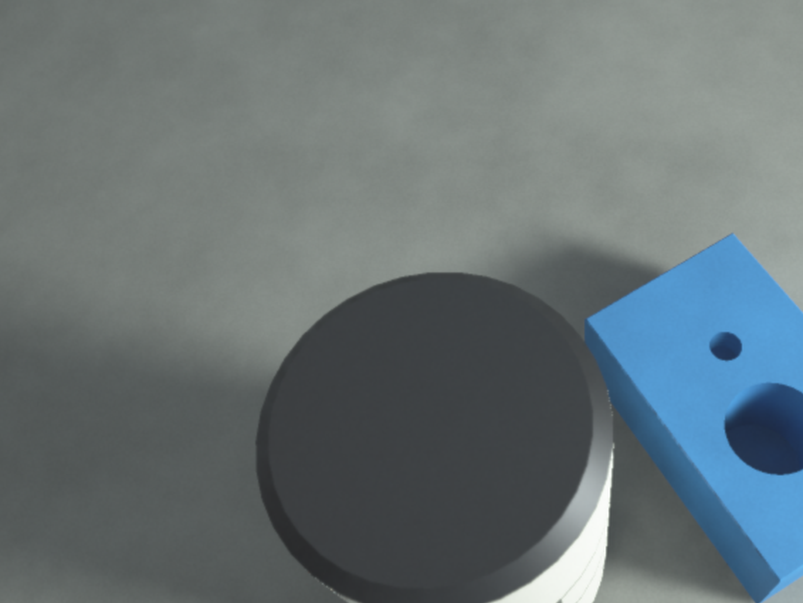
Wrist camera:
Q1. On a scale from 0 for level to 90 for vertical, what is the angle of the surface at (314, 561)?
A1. 45°

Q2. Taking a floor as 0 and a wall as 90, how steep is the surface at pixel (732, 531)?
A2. 89°

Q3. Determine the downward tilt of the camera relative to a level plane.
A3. 60°

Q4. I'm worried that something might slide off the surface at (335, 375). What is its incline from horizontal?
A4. 0°

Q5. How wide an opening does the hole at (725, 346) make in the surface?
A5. 0.01 m

